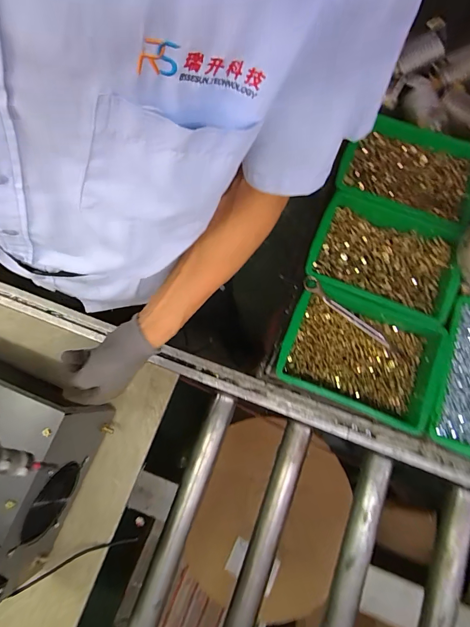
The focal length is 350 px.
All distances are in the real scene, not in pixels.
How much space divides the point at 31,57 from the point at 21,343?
0.614 m

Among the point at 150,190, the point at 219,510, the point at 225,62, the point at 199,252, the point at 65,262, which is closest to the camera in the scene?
the point at 225,62

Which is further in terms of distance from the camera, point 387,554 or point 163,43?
point 387,554

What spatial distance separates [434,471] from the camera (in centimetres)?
59.0

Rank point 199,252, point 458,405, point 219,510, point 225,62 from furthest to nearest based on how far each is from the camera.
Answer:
1. point 219,510
2. point 458,405
3. point 199,252
4. point 225,62

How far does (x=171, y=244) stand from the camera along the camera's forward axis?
358 millimetres

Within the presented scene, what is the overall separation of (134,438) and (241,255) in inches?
15.84

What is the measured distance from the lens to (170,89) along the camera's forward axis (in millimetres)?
201

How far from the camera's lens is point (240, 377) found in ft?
2.086

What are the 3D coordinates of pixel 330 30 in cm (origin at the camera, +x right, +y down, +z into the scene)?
(5.5, -16.3, 19.9)

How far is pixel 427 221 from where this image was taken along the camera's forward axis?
2.126 feet

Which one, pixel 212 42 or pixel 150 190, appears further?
pixel 150 190

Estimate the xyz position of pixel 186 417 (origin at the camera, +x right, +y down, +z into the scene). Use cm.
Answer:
(-14.1, 30.1, 100.5)

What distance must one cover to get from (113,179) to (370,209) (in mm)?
542

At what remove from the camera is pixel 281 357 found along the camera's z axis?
56.0 centimetres

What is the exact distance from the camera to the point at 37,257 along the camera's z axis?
1.212 feet

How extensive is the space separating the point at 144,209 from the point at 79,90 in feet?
0.379

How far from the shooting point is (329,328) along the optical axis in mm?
620

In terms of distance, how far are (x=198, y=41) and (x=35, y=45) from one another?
0.080 m

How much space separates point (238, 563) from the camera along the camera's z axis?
0.716 m

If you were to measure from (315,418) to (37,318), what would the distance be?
560mm

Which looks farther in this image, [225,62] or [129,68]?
[225,62]

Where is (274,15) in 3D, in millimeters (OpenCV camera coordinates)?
(21, -160, 186)
